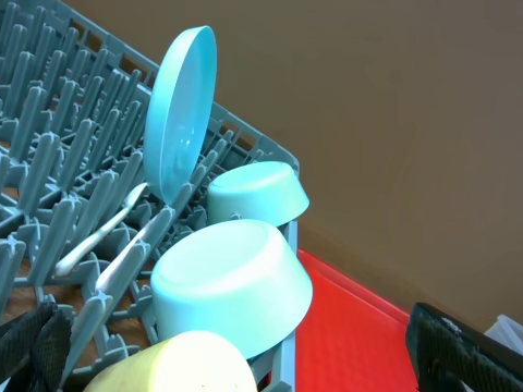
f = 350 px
Query: How far must I push the gripper forward so the fingertips line up with the cup at [231, 283] in mm?
Result: 98
Query: From the wrist camera view, how far is the red tray at [352, 358] from the fingertips in mm?
Result: 362
